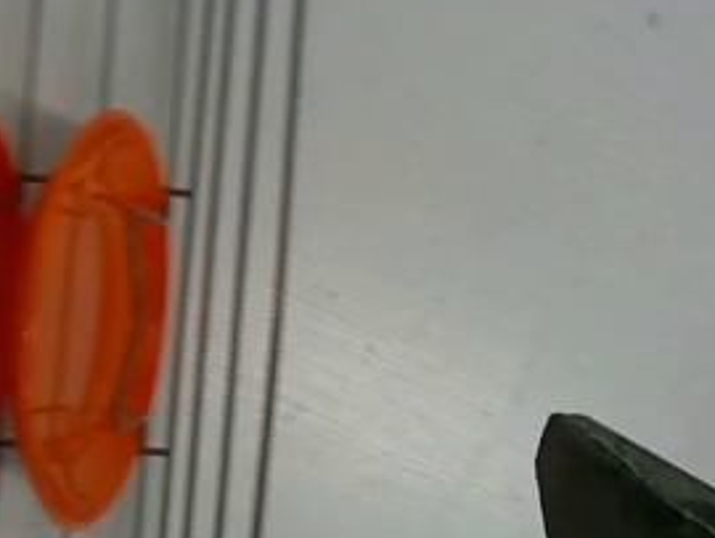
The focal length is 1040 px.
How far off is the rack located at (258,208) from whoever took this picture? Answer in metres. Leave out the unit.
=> 0.461
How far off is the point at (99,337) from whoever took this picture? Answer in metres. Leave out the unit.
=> 0.370
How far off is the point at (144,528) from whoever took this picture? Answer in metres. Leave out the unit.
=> 0.440
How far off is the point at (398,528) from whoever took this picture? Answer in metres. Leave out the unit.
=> 0.473
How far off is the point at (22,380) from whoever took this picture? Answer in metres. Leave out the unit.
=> 0.309
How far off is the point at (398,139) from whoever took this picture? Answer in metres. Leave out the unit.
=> 0.480
